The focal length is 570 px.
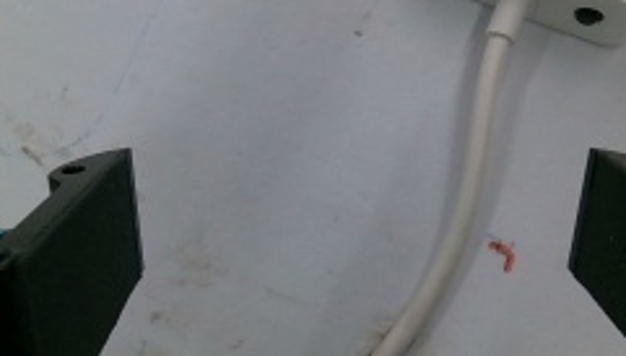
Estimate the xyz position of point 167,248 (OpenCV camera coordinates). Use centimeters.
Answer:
(-5.2, 2.5, 20.0)

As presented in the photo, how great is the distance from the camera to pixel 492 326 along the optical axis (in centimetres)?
18.7

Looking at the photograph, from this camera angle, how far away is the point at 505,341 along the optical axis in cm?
18.6

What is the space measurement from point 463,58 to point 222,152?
0.09 metres

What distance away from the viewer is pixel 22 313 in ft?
0.23

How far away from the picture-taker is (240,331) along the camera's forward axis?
193mm

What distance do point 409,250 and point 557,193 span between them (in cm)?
5.4

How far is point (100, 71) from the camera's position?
21.4 cm

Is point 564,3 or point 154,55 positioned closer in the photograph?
point 564,3

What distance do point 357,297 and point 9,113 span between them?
0.15 meters

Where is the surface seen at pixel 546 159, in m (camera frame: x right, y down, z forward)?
(0.081, -0.006, 0.195)

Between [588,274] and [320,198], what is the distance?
0.10 meters

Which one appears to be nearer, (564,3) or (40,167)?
(564,3)

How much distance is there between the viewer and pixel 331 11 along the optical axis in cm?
21.1

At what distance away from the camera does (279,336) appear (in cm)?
19.2

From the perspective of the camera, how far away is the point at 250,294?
19.5 cm
